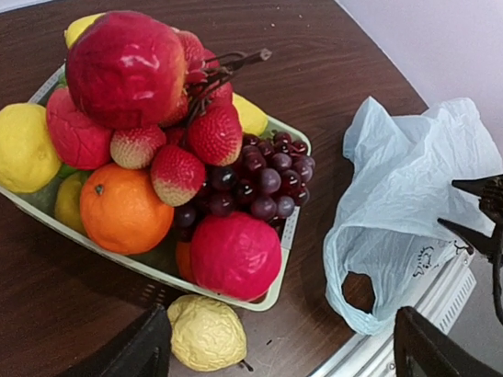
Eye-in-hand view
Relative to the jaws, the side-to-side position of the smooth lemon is 7.8 inches left.
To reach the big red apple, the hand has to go left.
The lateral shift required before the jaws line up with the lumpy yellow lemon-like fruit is 2.5 inches left.
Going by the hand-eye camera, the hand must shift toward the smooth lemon up.
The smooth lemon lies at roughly 6.8 inches from the camera.
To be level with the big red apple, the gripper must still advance 3.1 inches.
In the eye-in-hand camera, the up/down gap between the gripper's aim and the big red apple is 2.9 inches up.
